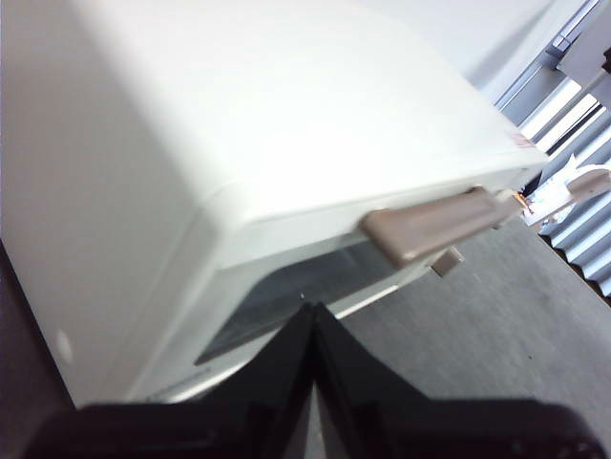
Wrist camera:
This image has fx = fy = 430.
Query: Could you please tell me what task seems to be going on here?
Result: Possibly opening or closing the white unit
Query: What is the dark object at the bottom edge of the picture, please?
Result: It appears to be the gripper that the camera is mounted on.
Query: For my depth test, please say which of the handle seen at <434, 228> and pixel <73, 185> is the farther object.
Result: The handle seen at <434, 228>
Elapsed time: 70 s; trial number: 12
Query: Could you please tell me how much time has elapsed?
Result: 70 s
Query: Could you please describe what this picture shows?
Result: A close, tilted view of a large white box-like unit with a brown handle and a dark opening on its front, standing over a grey surface, with a dark gripper at the bottom edge.
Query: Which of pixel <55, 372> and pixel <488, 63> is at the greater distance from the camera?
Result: Pixel <488, 63>
